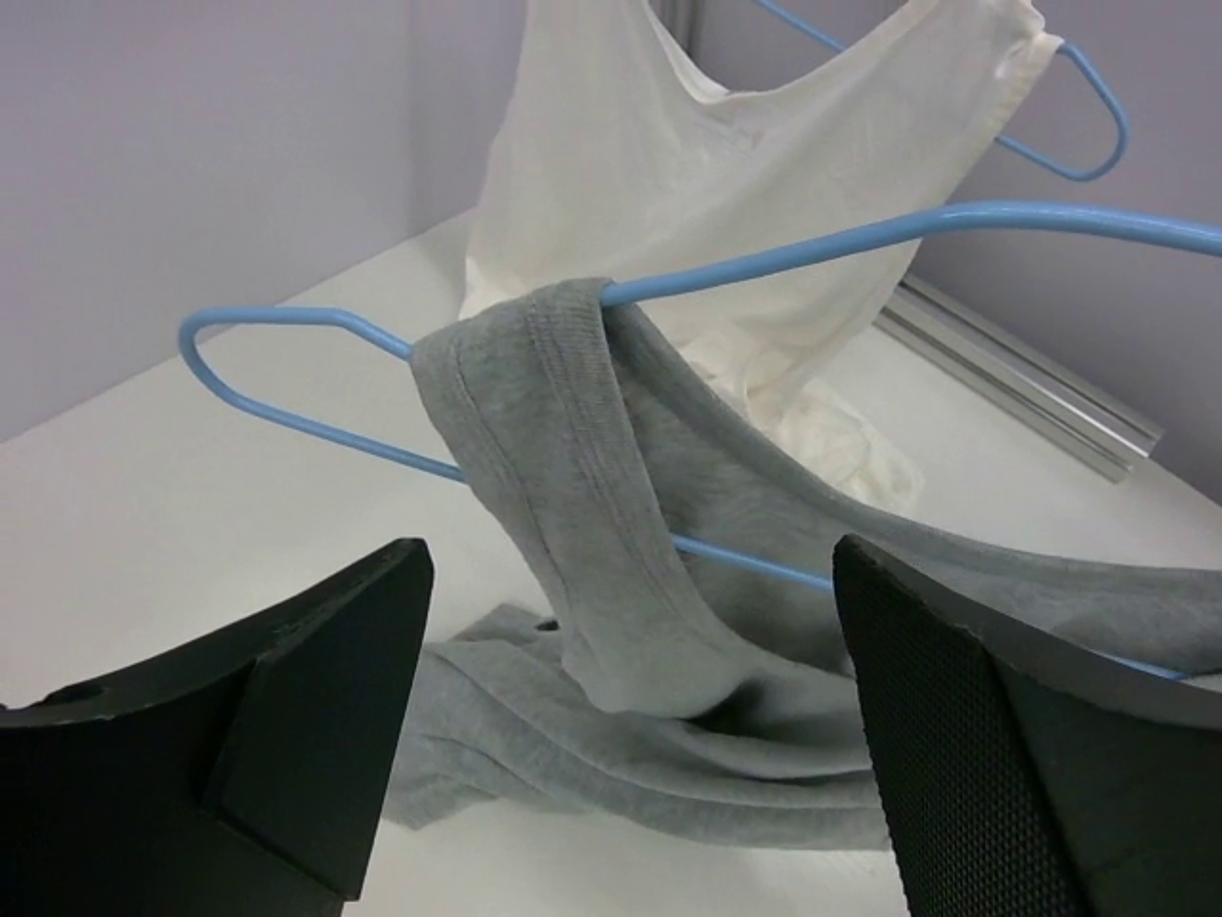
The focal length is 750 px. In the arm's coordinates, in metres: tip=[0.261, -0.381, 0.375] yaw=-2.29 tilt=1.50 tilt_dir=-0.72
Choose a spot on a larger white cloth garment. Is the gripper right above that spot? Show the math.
Larger white cloth garment: at (631, 170)
Where the gripper would land: (610, 849)
Gap right in the picture ≈ 0.006 m
Gap up in the picture ≈ 0.395 m
Picture right, in the arm's axes = (cos(yaw), sin(yaw)) = (cos(-2.29), sin(-2.29)) = (-0.659, -0.752)
Picture up, in the arm's axes = (-sin(yaw), cos(yaw)) = (0.752, -0.659)
Move = gap right · picture right + gap up · picture up = 0.006 · (-0.659, -0.752) + 0.395 · (0.752, -0.659) = (0.293, -0.265) m
New position = tip + move = (0.261, -0.381) + (0.293, -0.265) = (0.554, -0.646) m
Length of the move = √(0.293² + (-0.265)²) = 0.395 m
Lined up (within 0.02 m)? 0.395 ≥ 0.02, so no
